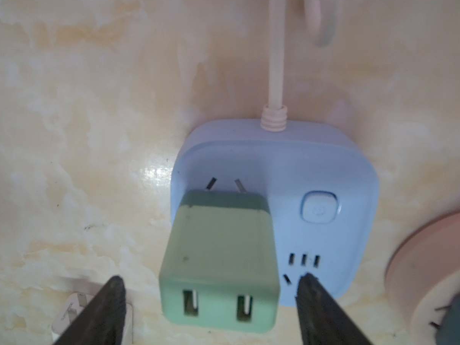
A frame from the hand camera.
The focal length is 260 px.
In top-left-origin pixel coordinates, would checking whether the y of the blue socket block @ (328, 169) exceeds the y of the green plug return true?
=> No
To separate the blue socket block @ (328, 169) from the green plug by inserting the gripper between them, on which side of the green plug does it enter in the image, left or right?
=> Right
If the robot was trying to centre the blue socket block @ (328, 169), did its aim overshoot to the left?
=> Yes
